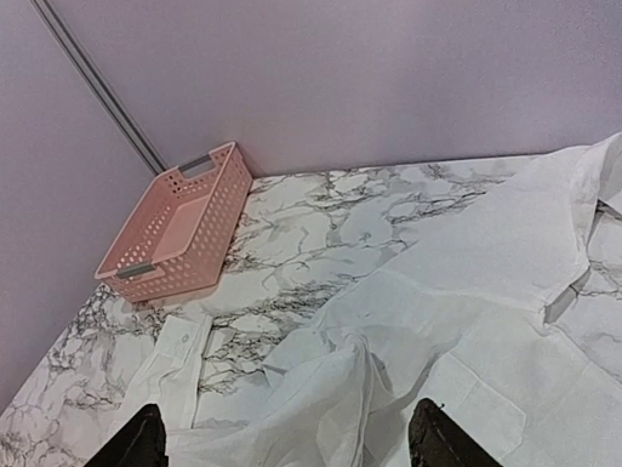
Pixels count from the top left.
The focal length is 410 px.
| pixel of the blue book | Can't see any blue book |
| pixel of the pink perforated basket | (177,227) |
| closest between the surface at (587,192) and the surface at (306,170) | The surface at (587,192) |
